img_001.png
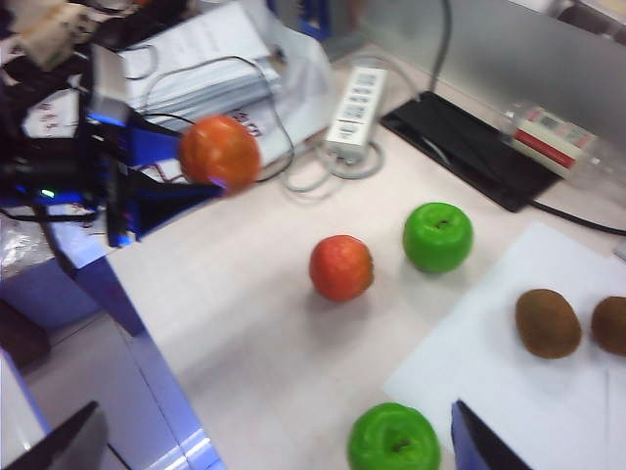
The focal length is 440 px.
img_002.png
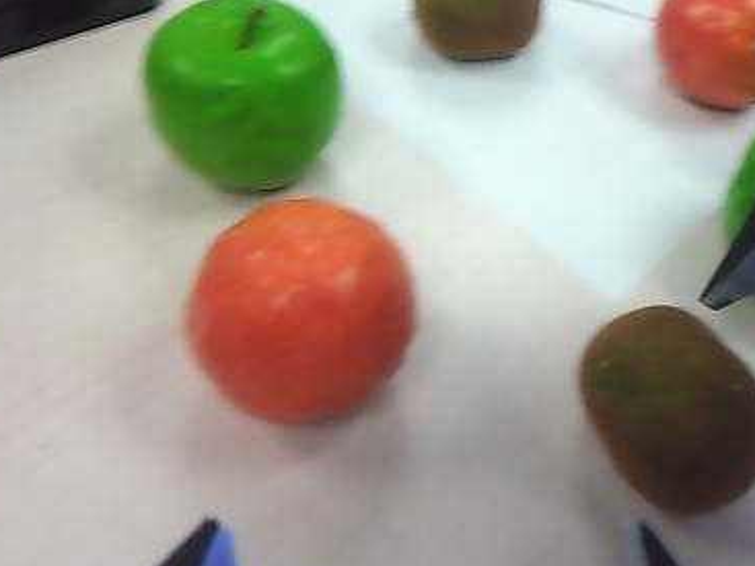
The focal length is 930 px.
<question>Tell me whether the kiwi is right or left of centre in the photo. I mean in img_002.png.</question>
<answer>Right</answer>
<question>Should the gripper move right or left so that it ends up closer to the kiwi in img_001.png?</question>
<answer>Right</answer>
